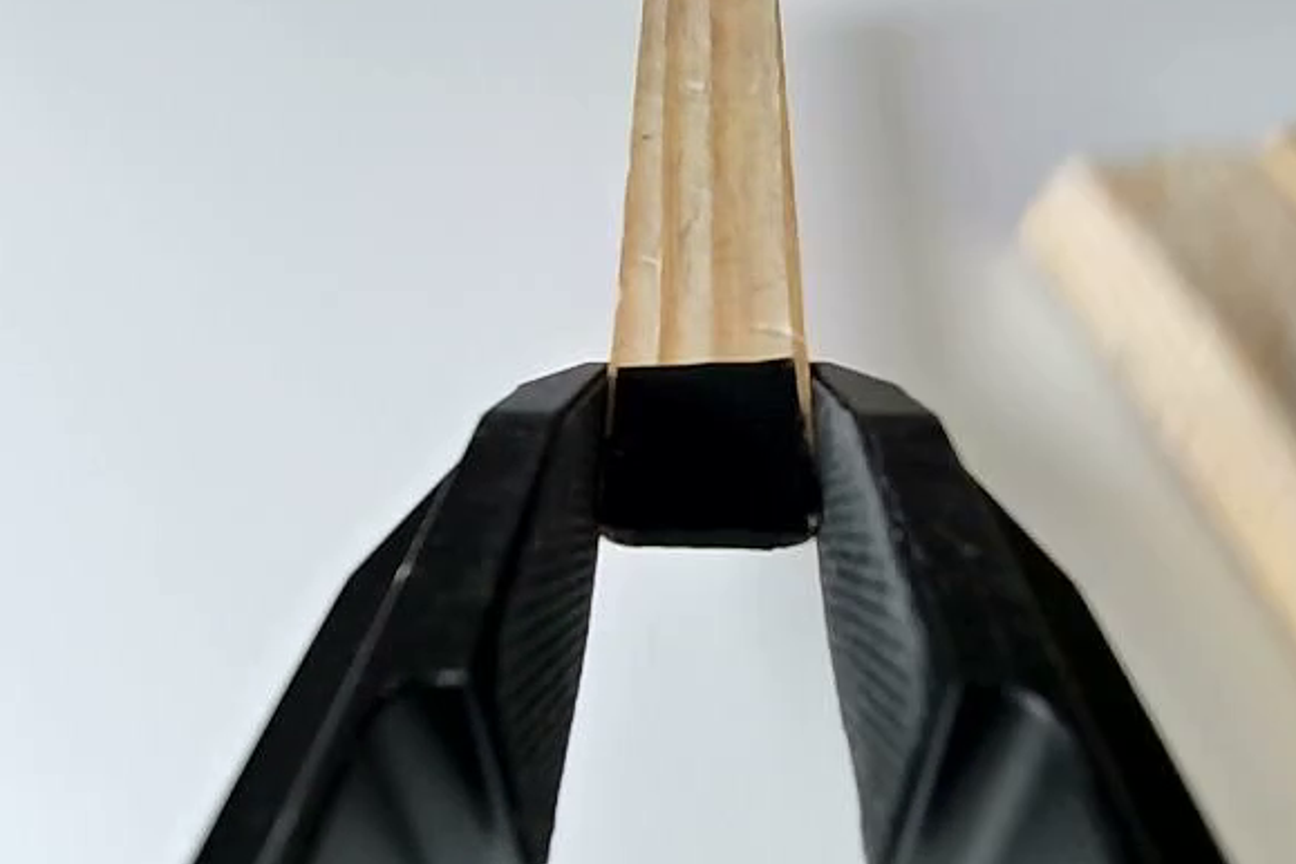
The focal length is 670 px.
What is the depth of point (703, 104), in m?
0.123
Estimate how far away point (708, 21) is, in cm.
13.3
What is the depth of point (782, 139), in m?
0.118
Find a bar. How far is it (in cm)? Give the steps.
Position in the image: (710, 144)
Edge pixels: (625, 204), (793, 211)
Size in the image = sqrt((793 - 625)**2 + (211 - 204)**2) = 168 px
Actual size ~ 2.8 cm
Distance from the camera = focal length * actual size / size in the image = 670 * 2.8 / 168 = 11.2 cm
